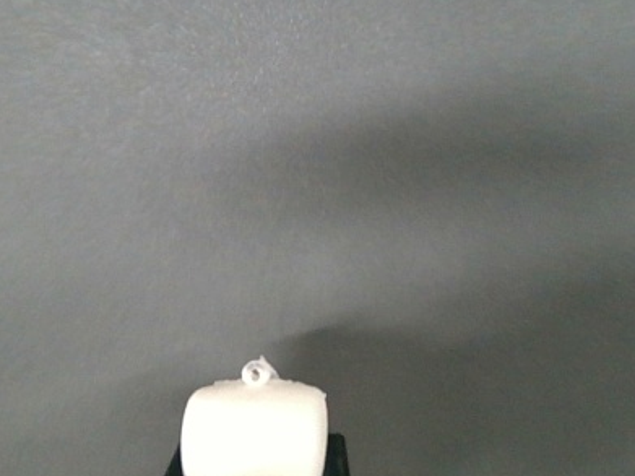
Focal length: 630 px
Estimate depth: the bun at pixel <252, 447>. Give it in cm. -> Around 13.0 centimeters
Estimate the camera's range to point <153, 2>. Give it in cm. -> Around 17.2 centimeters
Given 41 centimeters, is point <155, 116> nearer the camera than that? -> Yes
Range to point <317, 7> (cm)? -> Around 17.1 centimeters
